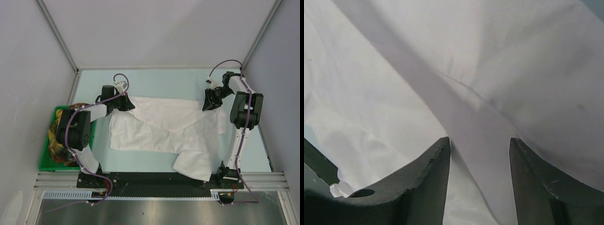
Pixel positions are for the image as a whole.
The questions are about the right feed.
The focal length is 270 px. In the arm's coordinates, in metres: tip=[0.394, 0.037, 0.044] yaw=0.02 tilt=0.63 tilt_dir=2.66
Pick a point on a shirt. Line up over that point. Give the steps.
Shirt: at (486, 82)
Where the gripper would land: (494, 126)
Error right in the picture ≈ -0.005 m
Error up in the picture ≈ 0.028 m
Picture right, in the arm's axes = (cos(yaw), sin(yaw)) = (cos(0.02), sin(0.02)) = (1.000, 0.020)
Picture up, in the arm's axes = (-sin(yaw), cos(yaw)) = (-0.020, 1.000)
Move = error right × picture right + error up × picture up = -0.005 × (1.000, 0.020) + 0.028 × (-0.020, 1.000) = (-0.006, 0.028) m
New position = tip + move = (0.394, 0.037) + (-0.006, 0.028) = (0.388, 0.065) m
Length of the move = √((-0.006)² + 0.028²) = 0.029 m
Lined up to begin with (within 0.02 m)? 0.029 ≥ 0.02, so no
